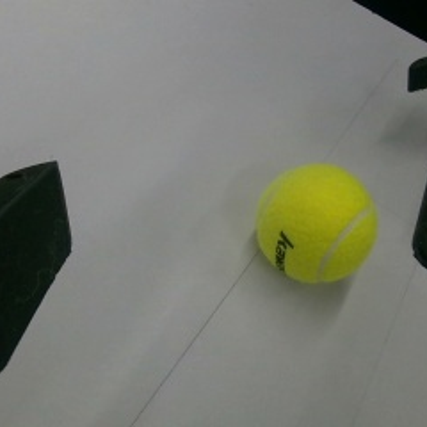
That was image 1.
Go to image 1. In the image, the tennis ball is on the right.
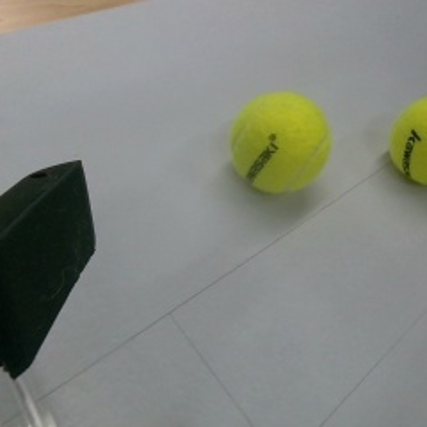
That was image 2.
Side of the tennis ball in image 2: right.
